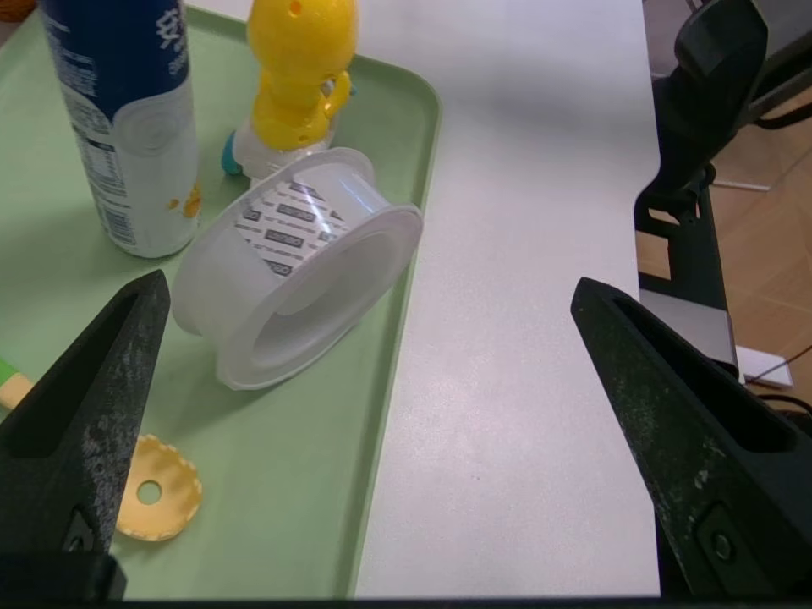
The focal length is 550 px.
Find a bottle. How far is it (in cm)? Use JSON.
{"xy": [118, 43], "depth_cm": 17.7}
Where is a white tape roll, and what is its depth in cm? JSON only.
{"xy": [295, 260], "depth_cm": 18.4}
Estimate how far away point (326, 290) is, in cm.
25.7
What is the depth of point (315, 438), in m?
0.25
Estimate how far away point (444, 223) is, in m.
0.33
